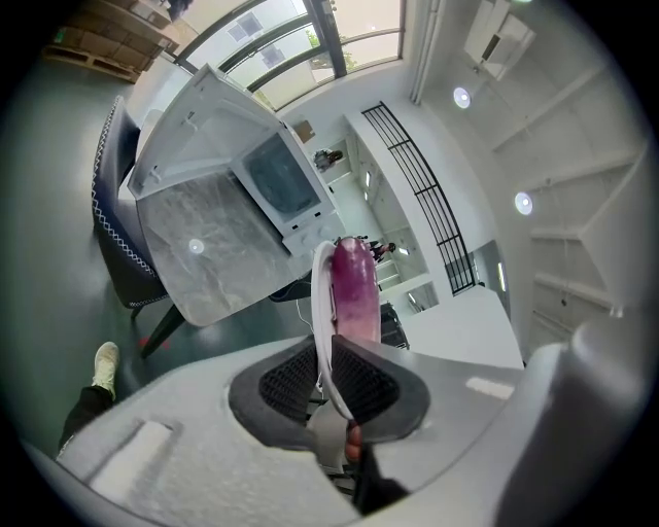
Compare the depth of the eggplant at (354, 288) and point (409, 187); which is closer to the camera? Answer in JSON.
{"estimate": "eggplant at (354, 288)"}
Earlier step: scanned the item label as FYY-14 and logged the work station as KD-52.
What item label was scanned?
The scanned item label was FYY-14.
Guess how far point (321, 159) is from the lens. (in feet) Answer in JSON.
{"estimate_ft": 8.2}
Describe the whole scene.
A wide fisheye view shows a gripper with dark, textured fingers by a white plate-like item and a purple object, in a bright indoor space. Behind it, a white microwave with its door open sits on a marble-patterned table beside a dark blue chair. There are large windows, a black railing on an upper level and round ceiling lights.
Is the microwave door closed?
No, the microwave door is open.
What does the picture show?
A gripper holds a white plate-like item next to a purple eggplant-like object, with a microwave on a marble-patterned table behind them.
